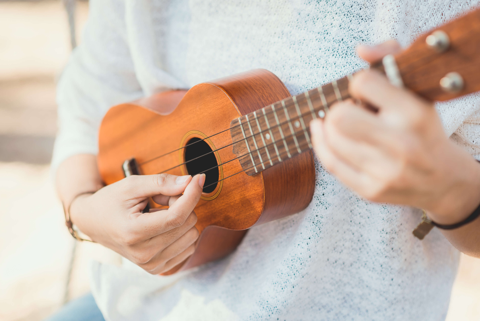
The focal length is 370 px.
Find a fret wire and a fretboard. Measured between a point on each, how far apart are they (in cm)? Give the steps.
Fret wire: at (255, 141), depth: about 33.1 cm
Fretboard: at (282, 127), depth: about 30.1 cm
Gap in the image plane: about 2.3 cm
Depth gap = 33.1 - 30.1 = 3.0 cm
Straight-line distance = sqrt(gap in the image plane^2 + depth gap^2) = sqrt(2.3^2 + 3.0^2) = 3.8 cm
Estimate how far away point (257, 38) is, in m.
0.408
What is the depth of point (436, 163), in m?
0.232
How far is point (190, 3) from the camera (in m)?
0.467
